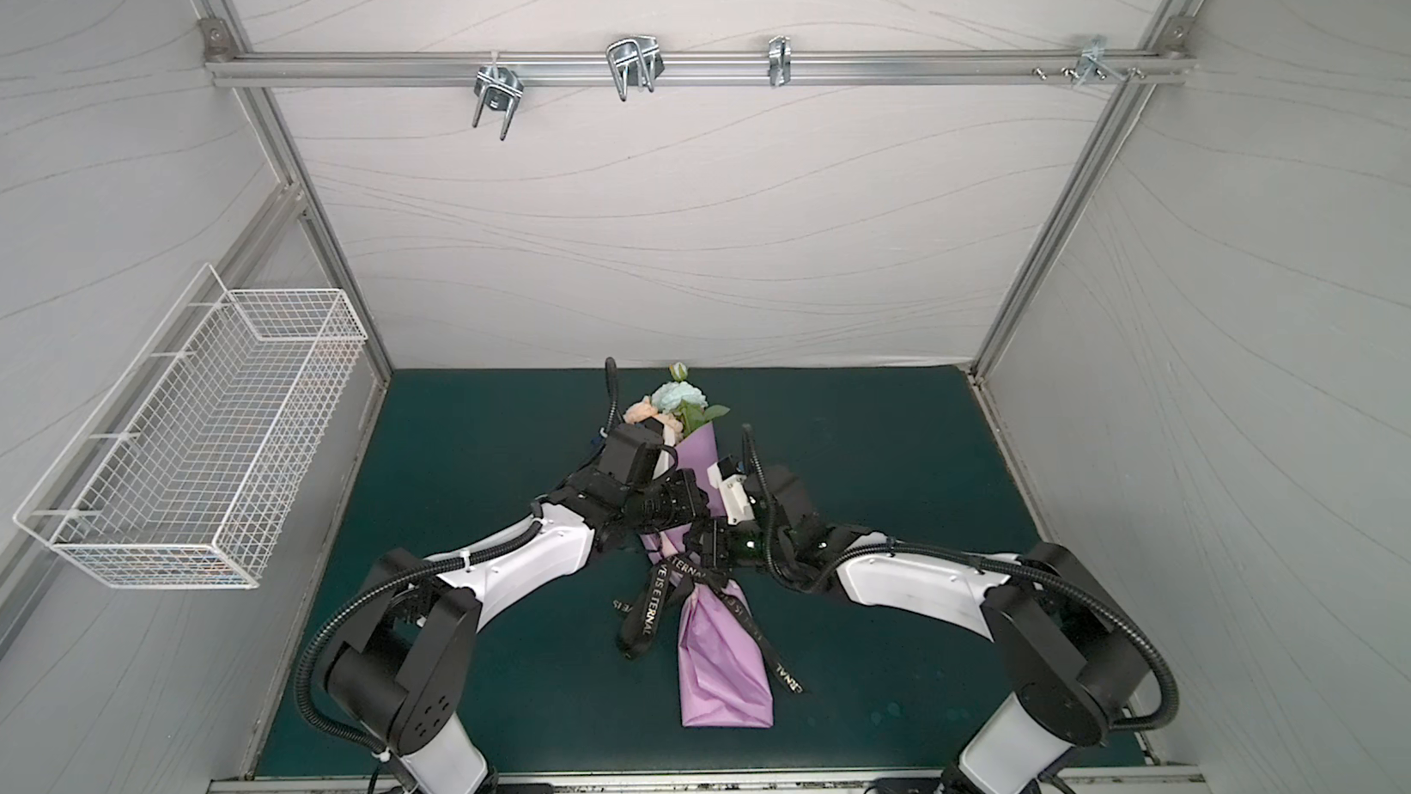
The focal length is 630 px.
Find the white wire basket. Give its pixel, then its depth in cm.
(189, 472), 69.4 cm
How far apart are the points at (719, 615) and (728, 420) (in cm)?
36.9
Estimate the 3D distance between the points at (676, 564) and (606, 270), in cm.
52.4
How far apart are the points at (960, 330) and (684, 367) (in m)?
0.544
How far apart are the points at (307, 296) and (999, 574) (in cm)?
81.3
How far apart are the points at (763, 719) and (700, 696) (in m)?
0.085
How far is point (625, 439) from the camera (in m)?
0.705
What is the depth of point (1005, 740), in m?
0.581
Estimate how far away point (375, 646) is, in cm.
48.3
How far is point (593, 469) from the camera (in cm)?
71.2
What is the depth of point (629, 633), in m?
0.893
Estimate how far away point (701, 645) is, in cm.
86.2
